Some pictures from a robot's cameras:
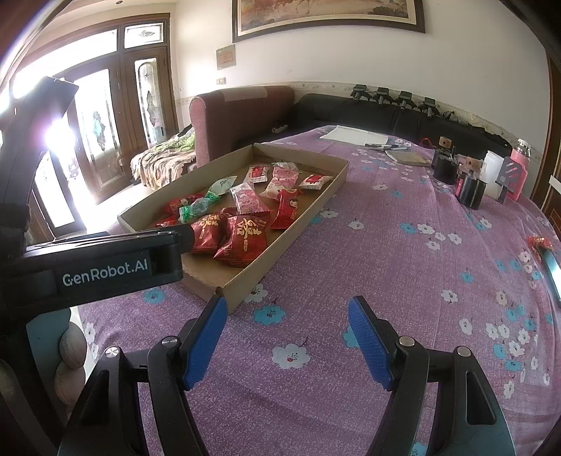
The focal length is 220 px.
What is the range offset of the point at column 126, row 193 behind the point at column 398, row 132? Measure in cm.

About 94.9 cm further away.

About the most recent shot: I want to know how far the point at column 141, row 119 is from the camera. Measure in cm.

Its depth is about 216.5 cm.

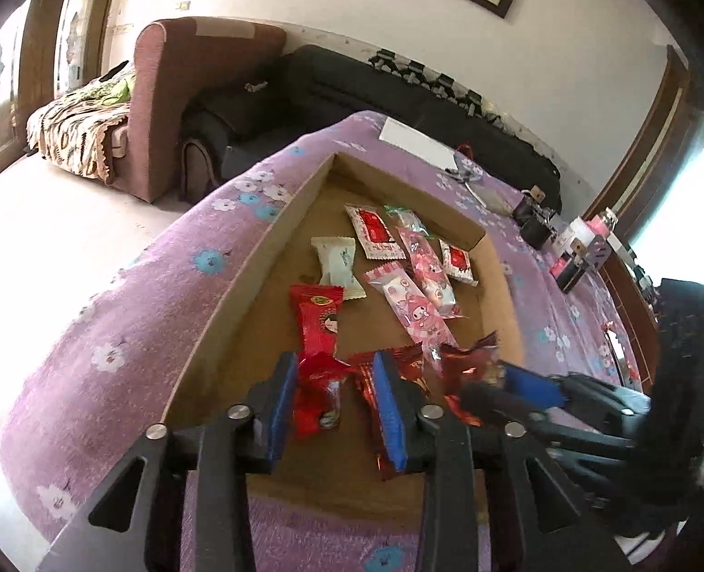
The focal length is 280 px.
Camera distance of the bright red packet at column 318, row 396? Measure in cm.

13.3 cm.

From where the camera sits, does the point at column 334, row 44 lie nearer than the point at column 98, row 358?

No

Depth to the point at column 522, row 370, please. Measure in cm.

The point at column 522, row 370 sits about 14.6 cm away.

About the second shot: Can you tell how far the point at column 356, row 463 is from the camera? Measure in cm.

12.9 cm from the camera.

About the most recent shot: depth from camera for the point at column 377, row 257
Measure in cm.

Roughly 23.1 cm from the viewpoint.

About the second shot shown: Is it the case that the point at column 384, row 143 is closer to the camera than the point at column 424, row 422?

No

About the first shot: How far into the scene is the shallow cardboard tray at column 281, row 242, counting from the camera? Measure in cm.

Its depth is about 19.0 cm.

